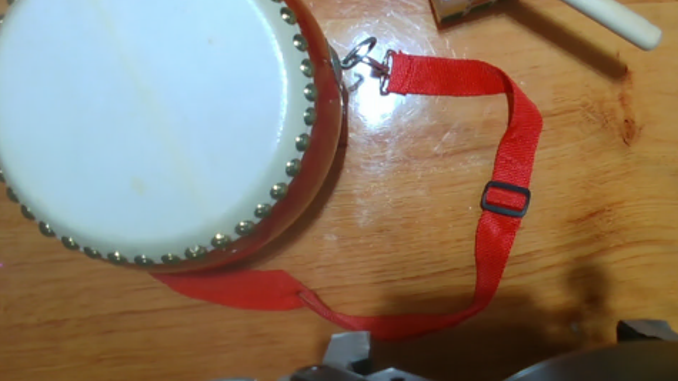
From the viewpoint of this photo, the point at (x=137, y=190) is 31.7 centimeters away.
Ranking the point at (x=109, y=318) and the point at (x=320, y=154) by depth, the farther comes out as the point at (x=109, y=318).
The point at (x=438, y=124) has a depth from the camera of 42.1 centimeters.
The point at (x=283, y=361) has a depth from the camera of 43.0 centimeters.
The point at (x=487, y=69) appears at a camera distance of 41.0 centimeters.
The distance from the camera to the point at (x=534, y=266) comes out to 41.9 centimeters.
